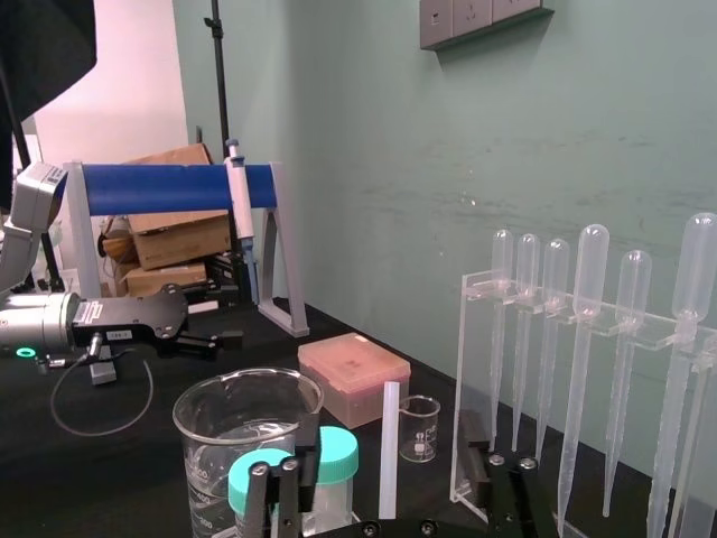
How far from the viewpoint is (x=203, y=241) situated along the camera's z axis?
189.4 centimetres

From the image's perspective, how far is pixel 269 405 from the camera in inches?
12.93

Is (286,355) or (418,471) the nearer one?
(418,471)

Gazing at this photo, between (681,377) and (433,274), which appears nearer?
(681,377)

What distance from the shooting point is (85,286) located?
0.547 meters

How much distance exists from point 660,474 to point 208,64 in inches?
89.13

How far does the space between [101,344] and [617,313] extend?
0.410 metres

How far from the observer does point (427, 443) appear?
1.323 feet

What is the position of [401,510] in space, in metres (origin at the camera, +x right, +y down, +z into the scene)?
(0.031, 0.187, 0.349)

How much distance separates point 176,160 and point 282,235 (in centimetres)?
127.0

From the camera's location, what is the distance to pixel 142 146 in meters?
2.382

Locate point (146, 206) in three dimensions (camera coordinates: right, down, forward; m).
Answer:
(-0.294, -0.094, 0.597)

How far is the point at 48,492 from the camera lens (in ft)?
1.213

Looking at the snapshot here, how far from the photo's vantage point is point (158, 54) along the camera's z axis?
2.328m

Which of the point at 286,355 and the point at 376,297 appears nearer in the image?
the point at 286,355

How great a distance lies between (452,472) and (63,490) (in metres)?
0.328

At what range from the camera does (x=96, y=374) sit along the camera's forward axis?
1.806 feet

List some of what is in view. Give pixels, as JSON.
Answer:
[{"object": "stirring rod", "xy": [389, 448]}]
